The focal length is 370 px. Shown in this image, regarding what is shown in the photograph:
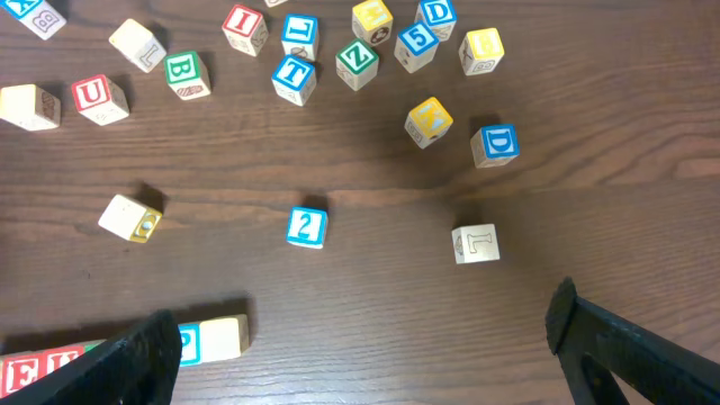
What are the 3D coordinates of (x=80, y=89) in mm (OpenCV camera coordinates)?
(-250, -101, 327)

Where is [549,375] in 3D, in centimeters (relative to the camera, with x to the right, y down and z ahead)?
(16.6, 15.0, 31.1)

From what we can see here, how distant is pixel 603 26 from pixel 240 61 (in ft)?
1.260

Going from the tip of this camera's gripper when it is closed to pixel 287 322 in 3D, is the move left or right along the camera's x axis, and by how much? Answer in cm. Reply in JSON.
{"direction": "left", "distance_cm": 6.0}

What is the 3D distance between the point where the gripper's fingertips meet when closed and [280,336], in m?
0.243

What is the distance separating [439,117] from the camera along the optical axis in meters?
0.326

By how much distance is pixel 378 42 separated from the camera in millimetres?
371

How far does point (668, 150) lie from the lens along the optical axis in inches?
14.03

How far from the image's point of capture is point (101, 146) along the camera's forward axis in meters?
0.347

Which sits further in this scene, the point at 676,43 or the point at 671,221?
the point at 676,43

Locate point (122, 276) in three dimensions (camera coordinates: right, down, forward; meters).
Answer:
(-0.209, 0.067, 0.322)

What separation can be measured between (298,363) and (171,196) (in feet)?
0.626

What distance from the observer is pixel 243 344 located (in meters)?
0.298

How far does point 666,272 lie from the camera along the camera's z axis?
0.331 m

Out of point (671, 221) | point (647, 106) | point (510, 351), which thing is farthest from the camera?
point (647, 106)

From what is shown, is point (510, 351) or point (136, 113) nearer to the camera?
point (510, 351)

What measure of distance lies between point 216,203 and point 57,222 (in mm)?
145

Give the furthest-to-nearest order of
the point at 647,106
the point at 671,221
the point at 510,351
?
1. the point at 647,106
2. the point at 671,221
3. the point at 510,351

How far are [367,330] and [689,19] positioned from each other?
0.468 m

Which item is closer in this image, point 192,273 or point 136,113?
point 192,273

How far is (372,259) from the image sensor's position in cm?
32.9

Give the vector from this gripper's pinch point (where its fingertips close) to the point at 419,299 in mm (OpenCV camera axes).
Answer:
(55, 53, 228)

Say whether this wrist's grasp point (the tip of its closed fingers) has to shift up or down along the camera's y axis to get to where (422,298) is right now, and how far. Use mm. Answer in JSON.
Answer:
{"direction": "down", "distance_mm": 52}

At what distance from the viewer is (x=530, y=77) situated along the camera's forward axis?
0.370 metres

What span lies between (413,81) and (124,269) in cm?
32.4

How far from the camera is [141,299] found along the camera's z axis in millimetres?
318

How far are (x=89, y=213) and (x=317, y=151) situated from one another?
0.716ft
